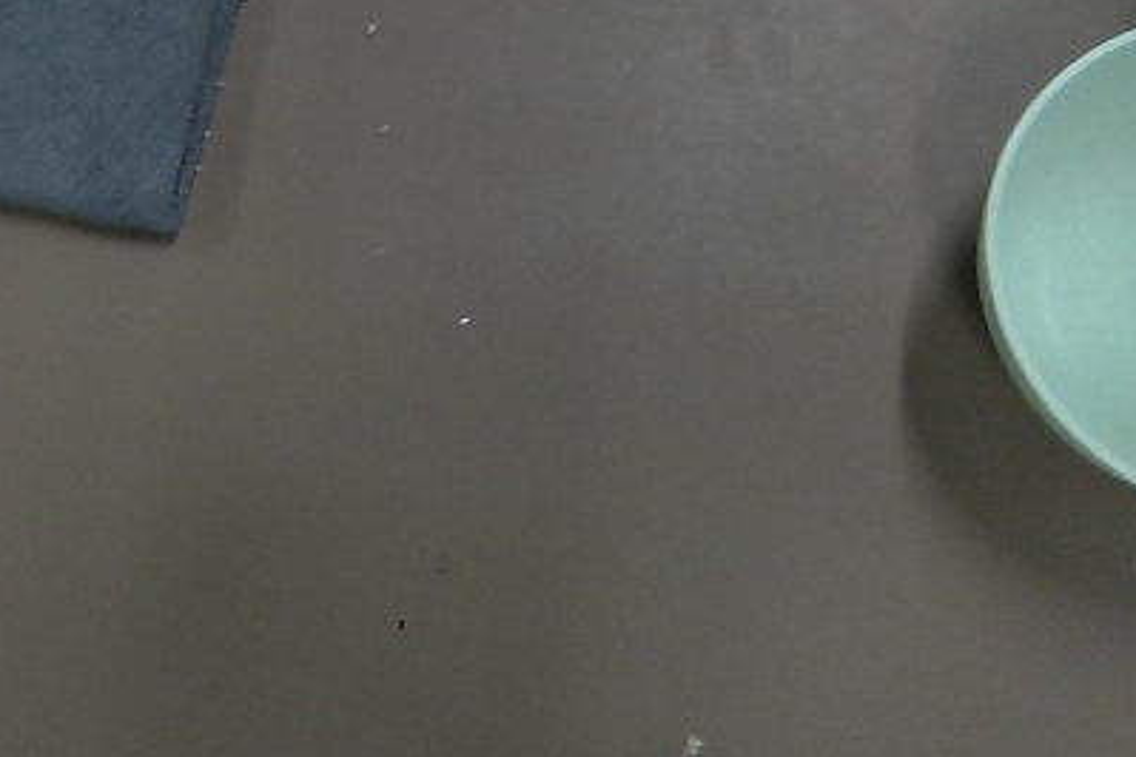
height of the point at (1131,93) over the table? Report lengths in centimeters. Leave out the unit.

4.1

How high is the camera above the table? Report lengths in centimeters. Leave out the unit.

40.3

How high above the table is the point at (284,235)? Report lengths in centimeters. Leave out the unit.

0.0

